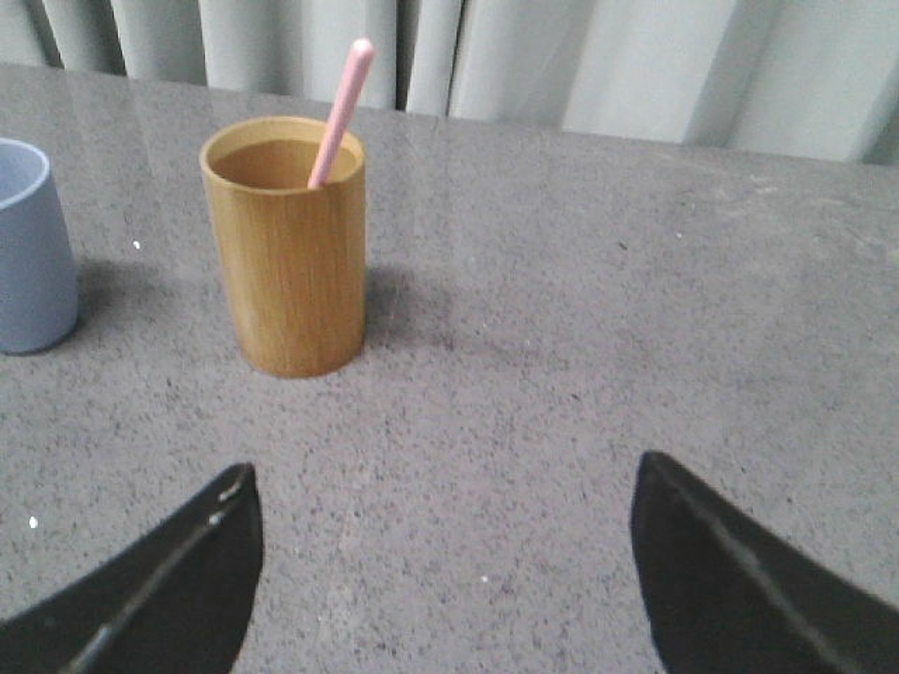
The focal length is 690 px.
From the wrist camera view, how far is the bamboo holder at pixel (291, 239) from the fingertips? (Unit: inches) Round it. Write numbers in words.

Ten inches

